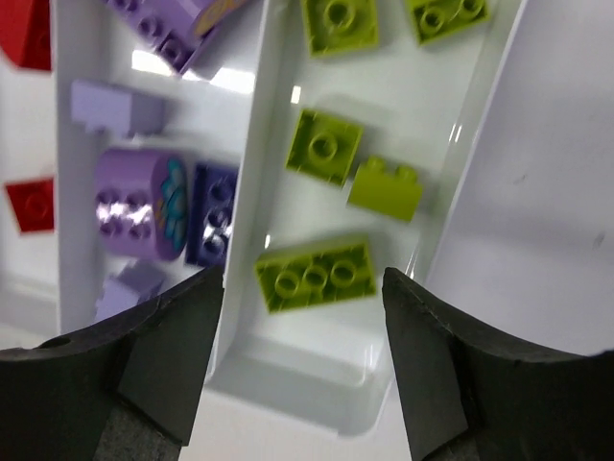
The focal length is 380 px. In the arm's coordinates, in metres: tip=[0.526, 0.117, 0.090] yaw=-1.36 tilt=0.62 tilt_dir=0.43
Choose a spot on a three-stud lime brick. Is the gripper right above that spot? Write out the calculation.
Three-stud lime brick: pixel (315, 275)
Going straight down, the gripper lands at: (325, 227)
Gap right in the image ~ -0.004 m
Gap up in the image ~ -0.022 m
Image right, in the arm's axes = (cos(yaw), sin(yaw)) = (cos(-1.36), sin(-1.36)) = (0.209, -0.978)
Image up, in the arm's axes = (-sin(yaw), cos(yaw)) = (0.978, 0.209)
Move = gap right * image right + gap up * image up = -0.004 * (0.209, -0.978) + (-0.022) * (0.978, 0.209) = (-0.022, -0.001) m
New position = tip + move = (0.526, 0.117) + (-0.022, -0.001) = (0.504, 0.116) m
Distance to move = sqrt((-0.022)**2 + (-0.001)**2) = 0.022 m
Lined up (within 0.02 m)? 0.022 >= 0.02, so no
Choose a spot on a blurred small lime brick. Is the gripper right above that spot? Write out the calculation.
Blurred small lime brick: pixel (384, 189)
Going straight down, the gripper lands at: (325, 227)
Gap right in the image ~ 0.032 m
Gap up in the image ~ 0.028 m
Image right, in the arm's axes = (cos(yaw), sin(yaw)) = (cos(-1.36), sin(-1.36)) = (0.209, -0.978)
Image up, in the arm's axes = (-sin(yaw), cos(yaw)) = (0.978, 0.209)
Move = gap right * image right + gap up * image up = 0.032 * (0.209, -0.978) + 0.028 * (0.978, 0.209) = (0.034, -0.025) m
New position = tip + move = (0.526, 0.117) + (0.034, -0.025) = (0.560, 0.092) m
Distance to move = sqrt(0.034**2 + (-0.025)**2) = 0.042 m
Lined up (within 0.02 m)? 0.042 >= 0.02, so no
